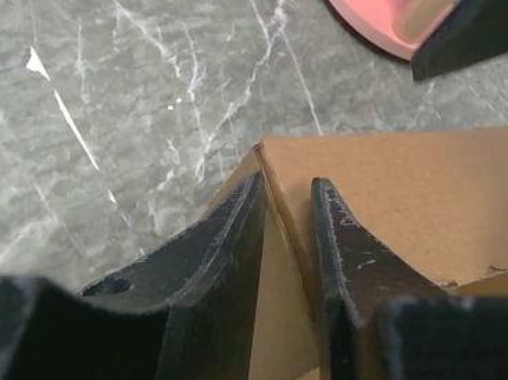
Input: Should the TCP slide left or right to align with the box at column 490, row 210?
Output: Right.
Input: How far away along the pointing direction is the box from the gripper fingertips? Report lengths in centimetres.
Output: About 1.6 cm.
